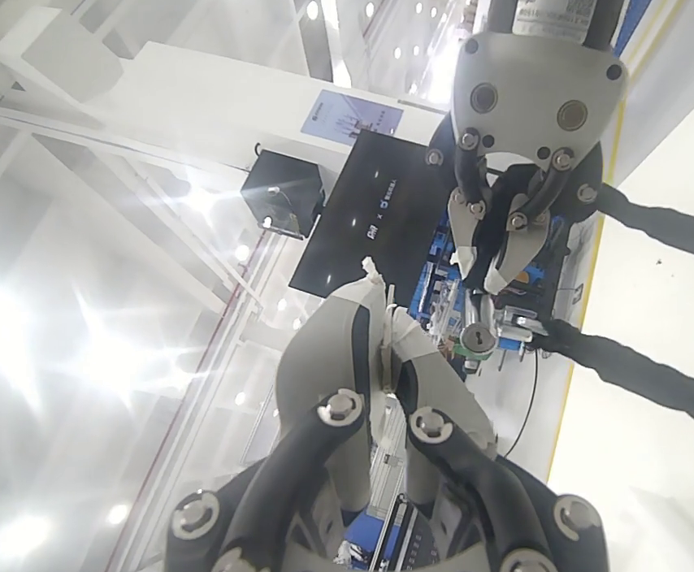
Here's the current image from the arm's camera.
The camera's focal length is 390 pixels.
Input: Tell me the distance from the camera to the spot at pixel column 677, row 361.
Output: around 40.1 centimetres
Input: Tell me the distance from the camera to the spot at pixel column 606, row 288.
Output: around 63.9 centimetres
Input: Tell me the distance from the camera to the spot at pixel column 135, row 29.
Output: around 485.6 centimetres
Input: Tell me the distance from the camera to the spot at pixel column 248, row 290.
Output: around 576.0 centimetres
